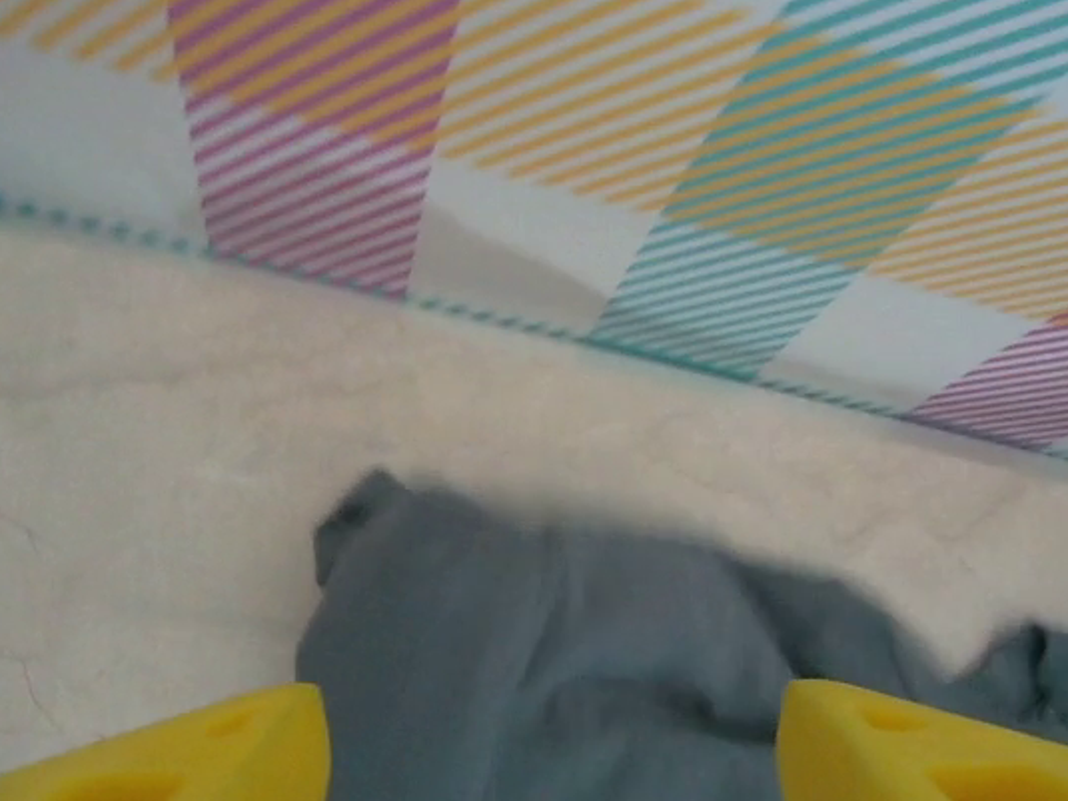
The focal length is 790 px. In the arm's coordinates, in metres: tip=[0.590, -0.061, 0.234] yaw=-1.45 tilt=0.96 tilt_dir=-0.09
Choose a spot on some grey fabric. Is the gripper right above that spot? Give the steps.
Grey fabric: at (553, 696)
Going straight down, the gripper lands at: (388, 792)
Gap right in the picture ≈ 0.055 m
Gap up in the picture ≈ 0.032 m
Picture right, in the arm's axes = (cos(yaw), sin(yaw)) = (cos(-1.45), sin(-1.45)) = (0.121, -0.993)
Picture up, in the arm's axes = (-sin(yaw), cos(yaw)) = (0.993, 0.121)
Move = gap right × picture right + gap up × picture up = 0.055 × (0.121, -0.993) + 0.032 × (0.993, 0.121) = (0.038, -0.051) m
New position = tip + move = (0.590, -0.061) + (0.038, -0.051) = (0.628, -0.112) m
Length of the move = √(0.038² + (-0.051)²) = 0.064 m
Lined up (within 0.02 m)? 0.064 ≥ 0.02, so no
